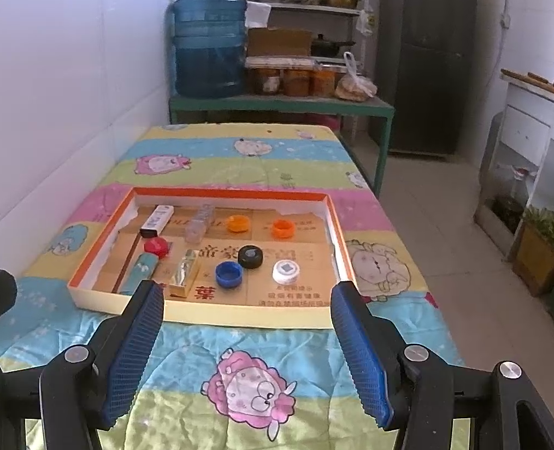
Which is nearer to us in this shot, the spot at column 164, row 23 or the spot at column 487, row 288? The spot at column 164, row 23, by the look of it.
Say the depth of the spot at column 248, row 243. The spot at column 248, row 243 sits about 0.428 m away.
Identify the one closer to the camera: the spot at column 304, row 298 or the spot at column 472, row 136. The spot at column 304, row 298 is in front.
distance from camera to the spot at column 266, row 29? 1.103 m or so.
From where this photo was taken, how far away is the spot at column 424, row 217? I'd estimate 1.544 m.
